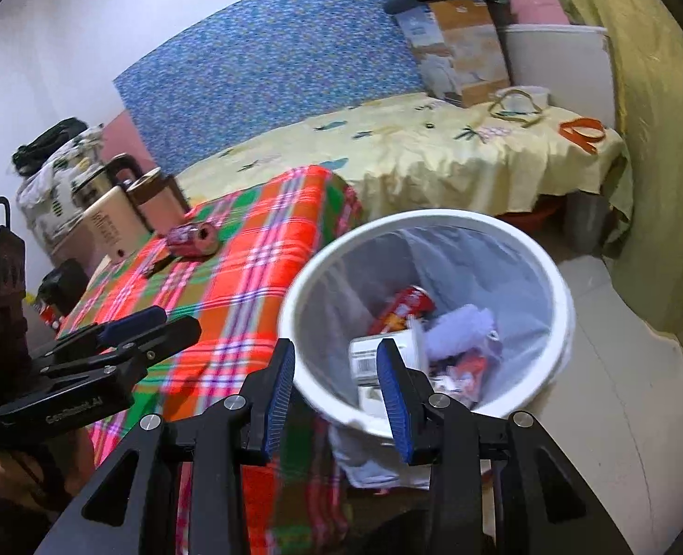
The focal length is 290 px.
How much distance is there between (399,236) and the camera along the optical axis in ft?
1.05

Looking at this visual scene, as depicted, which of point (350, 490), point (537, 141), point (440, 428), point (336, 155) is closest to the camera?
point (440, 428)

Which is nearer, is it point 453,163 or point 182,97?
point 453,163

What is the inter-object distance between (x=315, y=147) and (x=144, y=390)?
36.98 inches

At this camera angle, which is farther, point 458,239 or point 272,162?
point 272,162

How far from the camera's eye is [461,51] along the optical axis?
82.0cm

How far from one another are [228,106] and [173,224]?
1139 mm

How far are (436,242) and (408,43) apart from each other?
1.36m

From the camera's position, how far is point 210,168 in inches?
48.50

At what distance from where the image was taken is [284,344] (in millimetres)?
113

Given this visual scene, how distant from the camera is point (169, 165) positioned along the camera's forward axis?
4.727 feet

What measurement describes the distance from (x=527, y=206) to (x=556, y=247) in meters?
0.38

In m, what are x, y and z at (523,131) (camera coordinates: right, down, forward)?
(0.508, -0.400, 0.601)

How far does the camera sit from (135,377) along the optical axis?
10.7 cm

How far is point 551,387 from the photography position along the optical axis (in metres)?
0.15

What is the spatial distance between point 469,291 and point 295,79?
56.73 inches

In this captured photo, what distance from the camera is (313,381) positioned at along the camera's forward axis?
0.19 m

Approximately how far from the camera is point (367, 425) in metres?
0.15

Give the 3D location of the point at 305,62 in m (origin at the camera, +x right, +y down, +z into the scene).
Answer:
(-0.172, -1.104, 1.168)

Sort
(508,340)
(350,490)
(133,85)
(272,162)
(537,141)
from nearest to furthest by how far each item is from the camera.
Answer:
(508,340) < (350,490) < (537,141) < (272,162) < (133,85)

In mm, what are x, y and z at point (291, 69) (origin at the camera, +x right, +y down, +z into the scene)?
(-248, -1075, 1188)

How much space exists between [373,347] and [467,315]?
8.4 cm

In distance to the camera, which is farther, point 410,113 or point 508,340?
point 410,113
